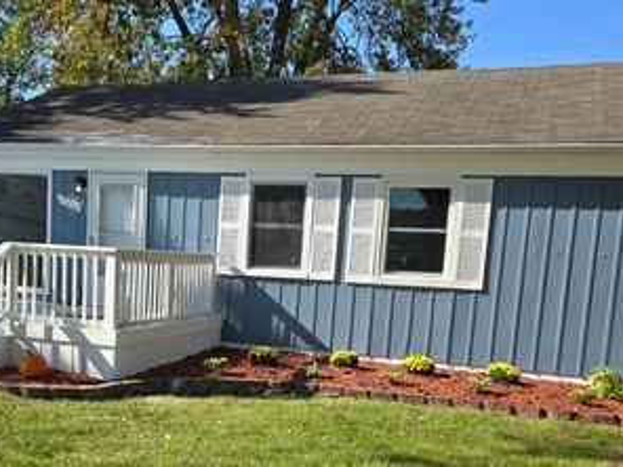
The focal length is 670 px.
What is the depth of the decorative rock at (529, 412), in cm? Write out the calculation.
Endpoints: (514, 411), (545, 413)
Physical span ≈ 28.4 cm
Apparent span = sqrt((545 - 514)^2 + (413 - 411)^2) = 31 px
Distance from the camera = focal length * physical span / apparent span = 670 * 28.4 / 31 = 613.8 cm
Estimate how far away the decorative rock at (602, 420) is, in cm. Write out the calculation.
Endpoints: (588, 418), (620, 420)
Physical span ≈ 28.5 cm
Apparent span = sqrt((620 - 588)^2 + (420 - 418)^2) = 32 px
Distance from the camera = focal length * physical span / apparent span = 670 * 28.5 / 32 = 596.7 cm
